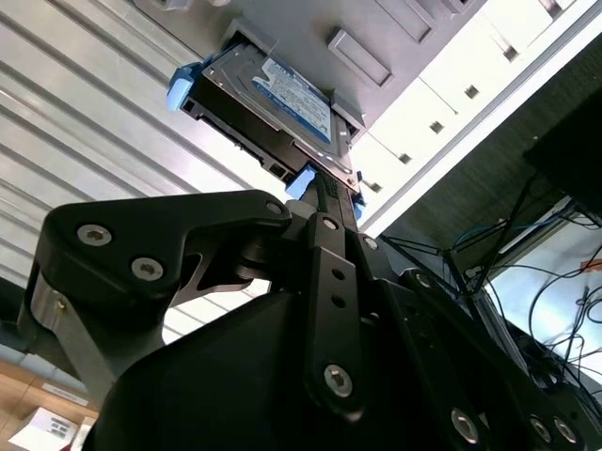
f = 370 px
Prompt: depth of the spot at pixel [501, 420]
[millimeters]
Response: 77 millimeters.

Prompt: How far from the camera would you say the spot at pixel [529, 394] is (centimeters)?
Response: 8.1 centimeters.

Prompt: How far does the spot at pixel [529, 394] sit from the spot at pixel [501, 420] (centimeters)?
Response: 1.0 centimeters.

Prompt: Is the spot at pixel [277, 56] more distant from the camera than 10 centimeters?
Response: Yes.

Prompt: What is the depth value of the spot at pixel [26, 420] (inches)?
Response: 27.9 inches.

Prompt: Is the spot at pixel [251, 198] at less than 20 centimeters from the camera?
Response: Yes.

